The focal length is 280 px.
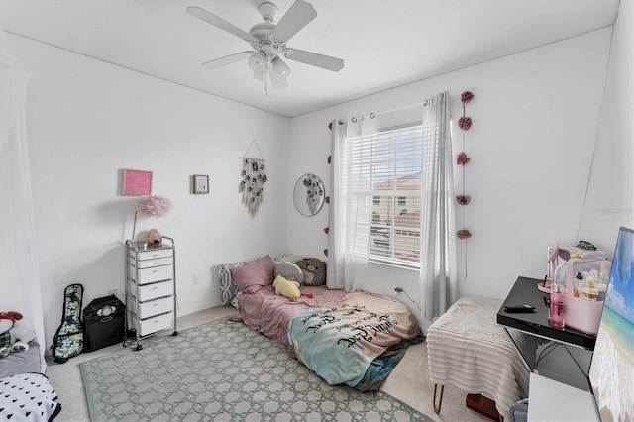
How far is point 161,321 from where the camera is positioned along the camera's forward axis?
2658 millimetres

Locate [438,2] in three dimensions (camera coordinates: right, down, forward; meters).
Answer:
(0.74, -1.28, 1.72)

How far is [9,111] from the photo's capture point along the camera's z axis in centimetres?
179

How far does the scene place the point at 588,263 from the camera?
4.42 ft

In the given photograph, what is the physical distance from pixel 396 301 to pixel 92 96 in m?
3.50

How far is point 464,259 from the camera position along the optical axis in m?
2.56

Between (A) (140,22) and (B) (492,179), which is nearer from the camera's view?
(A) (140,22)

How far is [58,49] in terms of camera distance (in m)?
2.34

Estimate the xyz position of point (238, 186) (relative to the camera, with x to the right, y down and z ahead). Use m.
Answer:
(-1.03, -0.32, 3.69)

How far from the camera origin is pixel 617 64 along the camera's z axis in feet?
5.27

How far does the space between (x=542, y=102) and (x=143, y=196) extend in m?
3.63

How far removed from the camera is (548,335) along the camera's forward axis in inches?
52.8

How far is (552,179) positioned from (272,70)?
224cm

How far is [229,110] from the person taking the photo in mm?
3531

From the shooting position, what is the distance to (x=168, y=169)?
304cm

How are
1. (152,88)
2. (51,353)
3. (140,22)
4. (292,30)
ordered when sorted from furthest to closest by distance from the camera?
(152,88), (51,353), (140,22), (292,30)

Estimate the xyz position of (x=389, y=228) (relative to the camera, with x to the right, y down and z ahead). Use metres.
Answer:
(0.81, 0.19, 3.12)

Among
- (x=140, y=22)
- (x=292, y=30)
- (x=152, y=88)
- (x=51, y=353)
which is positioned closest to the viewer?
(x=292, y=30)

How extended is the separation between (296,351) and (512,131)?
2.56 metres

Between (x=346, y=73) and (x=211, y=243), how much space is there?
2.44 meters

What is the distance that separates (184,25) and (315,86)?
1387mm

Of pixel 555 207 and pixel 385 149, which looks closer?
pixel 555 207

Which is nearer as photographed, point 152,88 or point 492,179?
point 492,179
